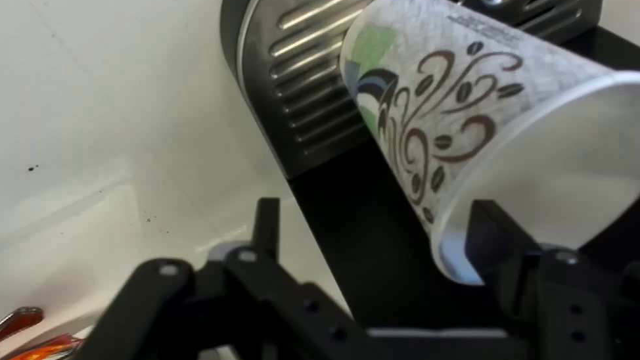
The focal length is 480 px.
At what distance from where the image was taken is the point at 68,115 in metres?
0.24

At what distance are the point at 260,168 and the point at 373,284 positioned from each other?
12.8 centimetres

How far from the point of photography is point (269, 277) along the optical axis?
111 mm

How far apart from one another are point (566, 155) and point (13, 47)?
231 mm

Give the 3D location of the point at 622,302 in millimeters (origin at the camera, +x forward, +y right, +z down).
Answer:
(118, 70, 29)

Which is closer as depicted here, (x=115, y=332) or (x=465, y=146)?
(x=115, y=332)

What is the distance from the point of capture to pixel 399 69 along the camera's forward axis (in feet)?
0.61

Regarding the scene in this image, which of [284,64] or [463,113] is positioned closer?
[463,113]

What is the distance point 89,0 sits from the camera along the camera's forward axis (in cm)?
21.3

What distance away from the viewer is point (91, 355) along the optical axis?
85 mm

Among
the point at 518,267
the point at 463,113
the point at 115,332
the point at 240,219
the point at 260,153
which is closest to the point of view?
the point at 115,332

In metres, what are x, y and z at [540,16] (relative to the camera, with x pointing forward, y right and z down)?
(0.271, 0.119, -0.089)

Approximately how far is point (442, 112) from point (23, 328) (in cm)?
32.6

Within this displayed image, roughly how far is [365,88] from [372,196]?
6.8cm

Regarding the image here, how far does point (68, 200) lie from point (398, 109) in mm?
206

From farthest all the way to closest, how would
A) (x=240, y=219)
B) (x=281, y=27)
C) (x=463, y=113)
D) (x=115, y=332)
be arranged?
(x=240, y=219) → (x=281, y=27) → (x=463, y=113) → (x=115, y=332)

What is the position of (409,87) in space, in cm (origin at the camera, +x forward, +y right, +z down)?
(17.9, 3.3, -3.4)

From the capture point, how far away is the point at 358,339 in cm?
8.6

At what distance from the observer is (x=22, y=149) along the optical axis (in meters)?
0.25

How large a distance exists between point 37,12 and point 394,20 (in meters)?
0.16

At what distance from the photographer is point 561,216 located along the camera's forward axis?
18.3cm

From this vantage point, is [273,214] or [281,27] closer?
[273,214]

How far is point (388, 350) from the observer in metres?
0.08
